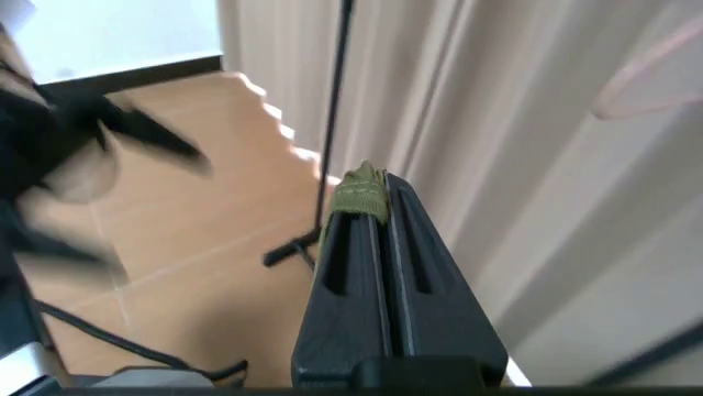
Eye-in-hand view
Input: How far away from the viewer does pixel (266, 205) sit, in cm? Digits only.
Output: 125.7
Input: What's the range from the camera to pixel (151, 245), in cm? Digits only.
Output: 112.1
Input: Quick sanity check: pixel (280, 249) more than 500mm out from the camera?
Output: Yep
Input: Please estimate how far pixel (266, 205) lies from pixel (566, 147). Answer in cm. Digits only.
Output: 93.0
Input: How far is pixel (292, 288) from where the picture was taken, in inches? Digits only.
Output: 42.0
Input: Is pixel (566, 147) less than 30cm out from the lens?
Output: Nope
